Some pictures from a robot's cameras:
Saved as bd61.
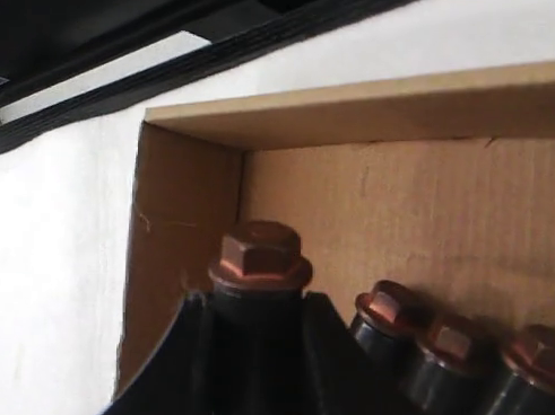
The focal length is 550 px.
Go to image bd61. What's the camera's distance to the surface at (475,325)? That's 5.6 inches.
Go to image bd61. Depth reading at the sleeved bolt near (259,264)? 4.0 inches.
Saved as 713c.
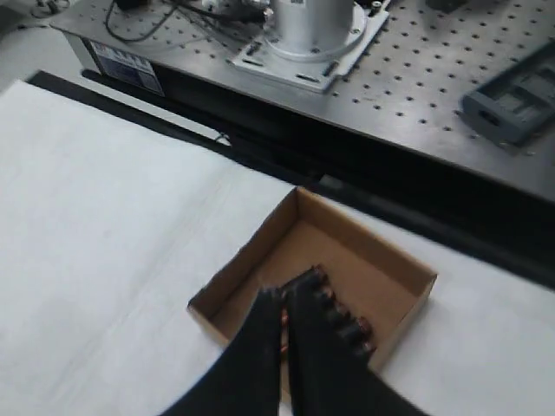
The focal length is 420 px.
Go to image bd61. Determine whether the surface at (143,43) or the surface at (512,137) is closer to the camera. The surface at (512,137), it seems.
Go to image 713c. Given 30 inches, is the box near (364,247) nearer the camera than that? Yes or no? Yes
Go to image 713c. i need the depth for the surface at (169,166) 19.9 inches.
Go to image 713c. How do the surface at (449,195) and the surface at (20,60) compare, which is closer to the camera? The closer one is the surface at (449,195).
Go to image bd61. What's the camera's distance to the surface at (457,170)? 6.1 inches from the camera.
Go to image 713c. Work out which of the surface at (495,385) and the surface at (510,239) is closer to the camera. The surface at (495,385) is the nearer one.
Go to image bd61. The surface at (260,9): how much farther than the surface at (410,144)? Just about 3.0 inches.
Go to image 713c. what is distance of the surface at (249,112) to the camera Depth: 20.2 inches.
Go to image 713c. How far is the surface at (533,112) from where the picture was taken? Approximately 15.4 inches.
